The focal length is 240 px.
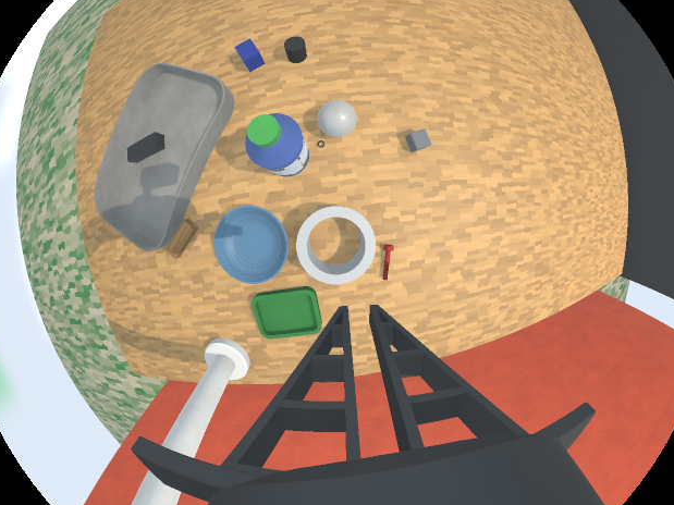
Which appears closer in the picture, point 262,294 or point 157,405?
point 262,294

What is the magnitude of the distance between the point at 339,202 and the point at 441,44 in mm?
360

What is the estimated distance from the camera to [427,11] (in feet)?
0.85

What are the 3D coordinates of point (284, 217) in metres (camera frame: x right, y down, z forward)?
(-0.077, -0.052, 0.340)

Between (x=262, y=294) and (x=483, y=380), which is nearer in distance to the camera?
(x=262, y=294)

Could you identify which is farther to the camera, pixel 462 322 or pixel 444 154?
pixel 462 322

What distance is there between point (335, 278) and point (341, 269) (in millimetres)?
24

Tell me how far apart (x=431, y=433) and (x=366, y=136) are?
1.754 ft

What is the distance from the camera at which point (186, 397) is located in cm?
48.0

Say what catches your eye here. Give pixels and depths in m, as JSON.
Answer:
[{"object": "block", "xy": [182, 238], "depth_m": 0.323}, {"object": "tray", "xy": [288, 312], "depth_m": 0.370}, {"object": "ball", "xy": [337, 119], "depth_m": 0.265}, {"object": "bowl", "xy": [250, 244], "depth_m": 0.343}, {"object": "bottle", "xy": [279, 149], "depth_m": 0.214}, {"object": "cube", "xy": [418, 140], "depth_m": 0.297}]

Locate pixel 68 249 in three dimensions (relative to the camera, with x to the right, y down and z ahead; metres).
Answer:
(-2.608, -0.036, 1.211)

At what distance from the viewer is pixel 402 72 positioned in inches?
11.57

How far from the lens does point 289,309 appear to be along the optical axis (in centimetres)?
36.9

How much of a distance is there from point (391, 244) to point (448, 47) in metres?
0.39

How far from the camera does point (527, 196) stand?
0.34 metres

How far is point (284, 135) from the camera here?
20.8 centimetres

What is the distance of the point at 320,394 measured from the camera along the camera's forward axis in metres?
0.50

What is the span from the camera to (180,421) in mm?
200
